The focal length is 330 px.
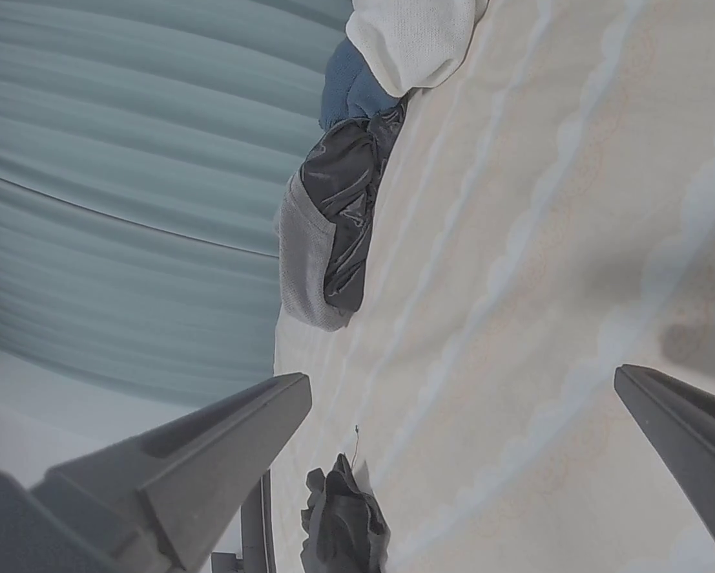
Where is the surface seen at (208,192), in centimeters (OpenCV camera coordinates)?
(-75.7, -43.0, 162.8)

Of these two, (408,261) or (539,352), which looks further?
(408,261)

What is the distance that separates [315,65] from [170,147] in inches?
31.14

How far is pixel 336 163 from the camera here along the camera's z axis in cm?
41.8

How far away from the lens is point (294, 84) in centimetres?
133.9

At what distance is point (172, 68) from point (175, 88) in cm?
9.2

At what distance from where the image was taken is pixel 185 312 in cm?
208.4

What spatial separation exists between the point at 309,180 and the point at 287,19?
1.233 metres

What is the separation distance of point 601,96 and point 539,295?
0.329ft

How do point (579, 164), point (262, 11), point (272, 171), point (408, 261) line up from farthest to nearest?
point (272, 171)
point (262, 11)
point (408, 261)
point (579, 164)

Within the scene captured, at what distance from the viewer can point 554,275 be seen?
13.5 centimetres

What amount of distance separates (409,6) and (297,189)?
0.856 feet

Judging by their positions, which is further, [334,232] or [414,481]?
[334,232]

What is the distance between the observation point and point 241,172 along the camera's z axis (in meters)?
1.580

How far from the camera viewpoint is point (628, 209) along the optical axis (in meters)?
0.097

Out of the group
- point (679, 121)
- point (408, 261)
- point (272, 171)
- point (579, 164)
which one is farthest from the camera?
point (272, 171)

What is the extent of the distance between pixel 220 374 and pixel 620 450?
8.761 ft

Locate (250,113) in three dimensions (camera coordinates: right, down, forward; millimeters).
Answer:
(-522, -744, 1406)

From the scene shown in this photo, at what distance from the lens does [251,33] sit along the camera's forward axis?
3.891 feet

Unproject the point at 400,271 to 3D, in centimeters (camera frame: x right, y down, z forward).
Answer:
(4.0, -1.4, 31.3)

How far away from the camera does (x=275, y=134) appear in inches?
58.18

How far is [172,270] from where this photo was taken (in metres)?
1.895

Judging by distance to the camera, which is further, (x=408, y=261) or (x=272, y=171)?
(x=272, y=171)
